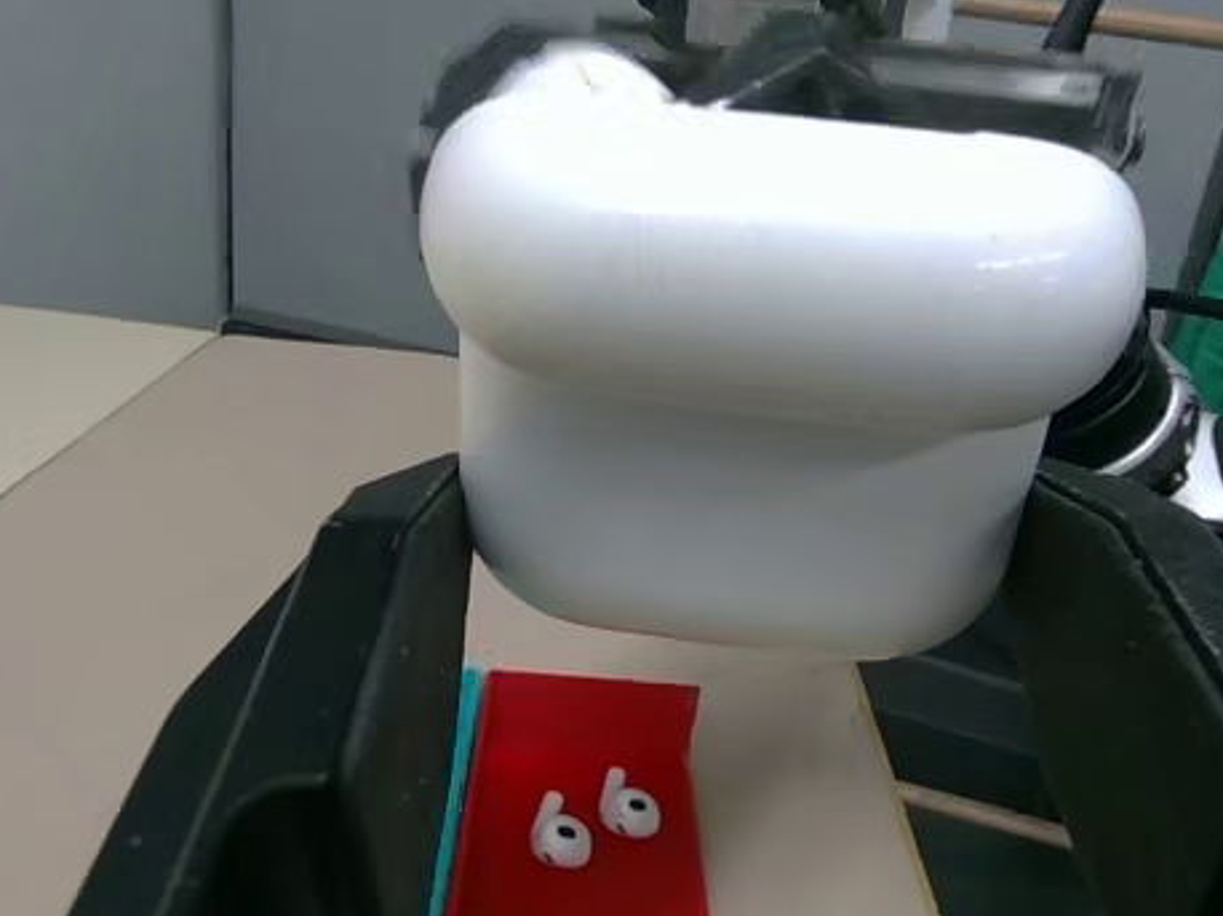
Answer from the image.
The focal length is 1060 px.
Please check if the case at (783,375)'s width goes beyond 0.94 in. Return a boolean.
True
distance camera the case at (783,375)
About 3 in from the camera.
